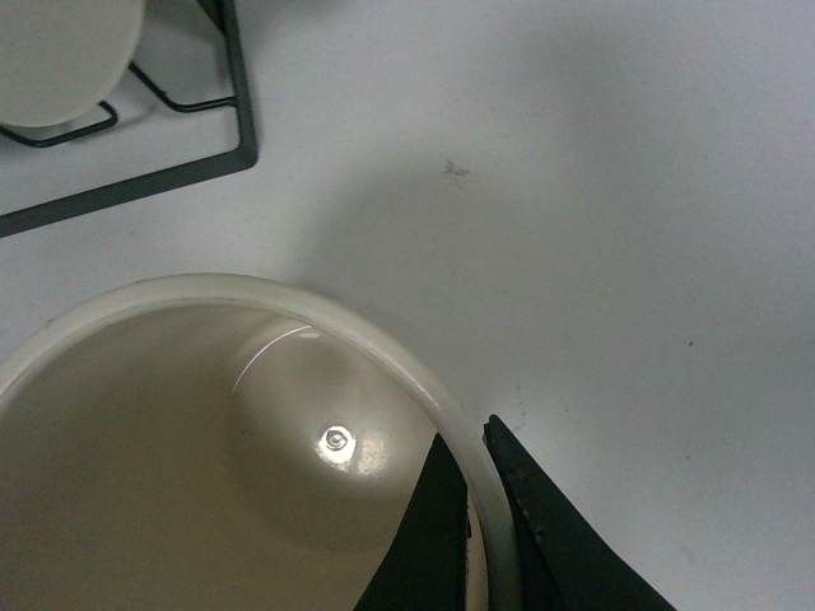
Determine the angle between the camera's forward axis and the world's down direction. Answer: 14 deg
